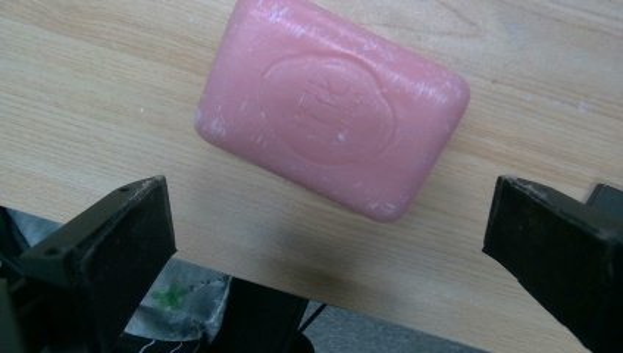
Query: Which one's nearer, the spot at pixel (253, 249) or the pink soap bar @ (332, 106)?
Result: The pink soap bar @ (332, 106)
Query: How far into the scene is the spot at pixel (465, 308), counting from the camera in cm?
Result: 13.8cm
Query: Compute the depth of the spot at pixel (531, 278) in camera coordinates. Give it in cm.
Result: 7.5cm
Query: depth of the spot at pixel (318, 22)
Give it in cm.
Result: 9.2cm
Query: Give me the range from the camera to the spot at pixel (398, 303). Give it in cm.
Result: 14.0cm
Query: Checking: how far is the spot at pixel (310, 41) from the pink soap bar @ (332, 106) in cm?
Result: 1.9cm
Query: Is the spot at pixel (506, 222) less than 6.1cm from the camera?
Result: No
